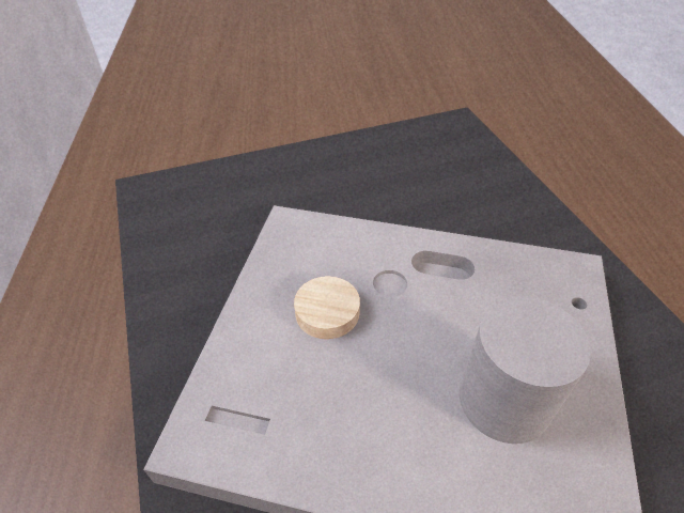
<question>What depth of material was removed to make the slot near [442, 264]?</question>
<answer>1 centimetre</answer>
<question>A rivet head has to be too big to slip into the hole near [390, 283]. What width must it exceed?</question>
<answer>2 centimetres</answer>
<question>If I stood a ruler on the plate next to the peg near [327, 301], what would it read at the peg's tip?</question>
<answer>1 centimetre</answer>
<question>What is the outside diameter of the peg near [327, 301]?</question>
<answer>4 centimetres</answer>
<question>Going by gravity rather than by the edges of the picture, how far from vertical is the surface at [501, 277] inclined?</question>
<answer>90°</answer>
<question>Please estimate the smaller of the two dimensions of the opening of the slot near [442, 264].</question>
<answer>2 centimetres</answer>
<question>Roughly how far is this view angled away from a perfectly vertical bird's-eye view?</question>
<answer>43°</answer>
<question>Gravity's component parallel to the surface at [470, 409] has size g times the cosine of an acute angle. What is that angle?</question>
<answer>0°</answer>
